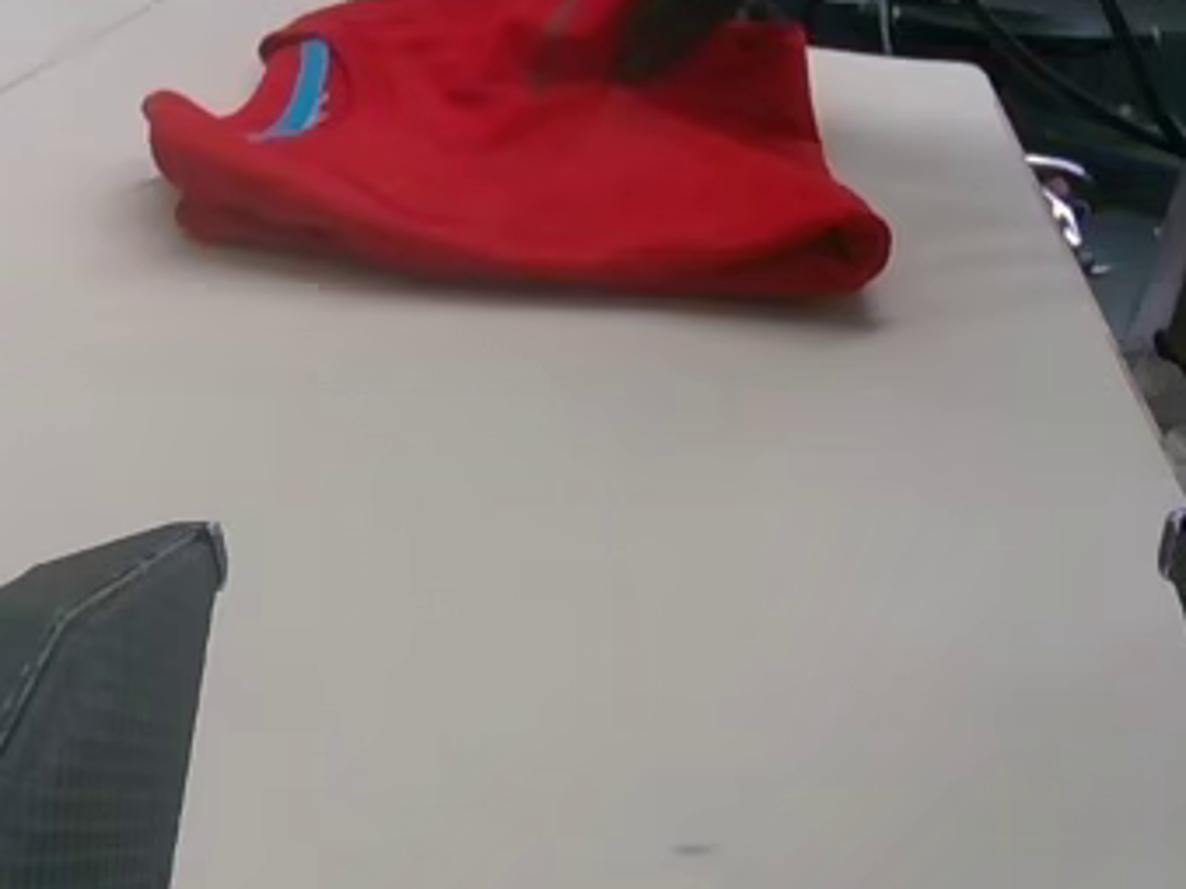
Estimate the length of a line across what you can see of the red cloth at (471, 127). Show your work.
True size: about 22.5 cm
Edges: (148, 112), (819, 144)
Size in pixels = sqrt((819 - 148)^2 + (144 - 112)^2) = 672 px
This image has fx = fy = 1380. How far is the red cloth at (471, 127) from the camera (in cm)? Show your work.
Depth = focal length * true size / size in pixels = 1380 * 22.5 / 672 = 46.2 cm
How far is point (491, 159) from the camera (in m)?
0.451
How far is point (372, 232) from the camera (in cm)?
38.5
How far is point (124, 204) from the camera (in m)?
0.413
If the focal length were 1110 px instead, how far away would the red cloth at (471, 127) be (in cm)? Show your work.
Depth = focal length * true size / size in pixels = 1110 * 22.5 / 672 = 37.2 cm
